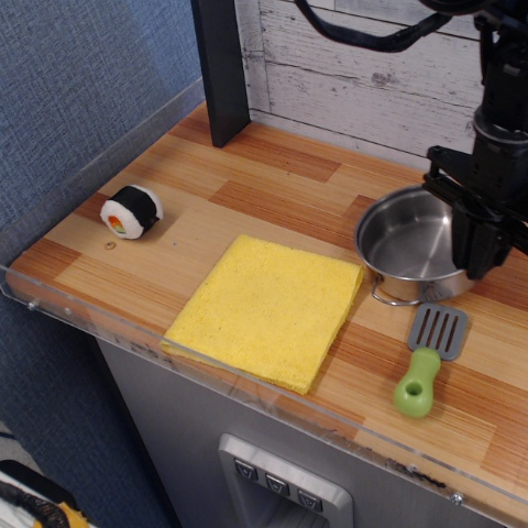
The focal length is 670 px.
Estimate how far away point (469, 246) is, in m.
0.421
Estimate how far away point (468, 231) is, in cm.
40.8
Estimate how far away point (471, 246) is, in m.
0.423
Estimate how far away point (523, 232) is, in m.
0.385
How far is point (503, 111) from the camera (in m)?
0.342
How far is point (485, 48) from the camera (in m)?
0.337
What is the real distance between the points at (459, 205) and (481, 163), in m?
0.035
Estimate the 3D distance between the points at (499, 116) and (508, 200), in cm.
5.2
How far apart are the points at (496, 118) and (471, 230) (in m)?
0.084
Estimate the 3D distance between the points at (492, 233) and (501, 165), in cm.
4.4
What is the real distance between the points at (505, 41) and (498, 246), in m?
0.114
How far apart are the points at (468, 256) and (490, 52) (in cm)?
13.5
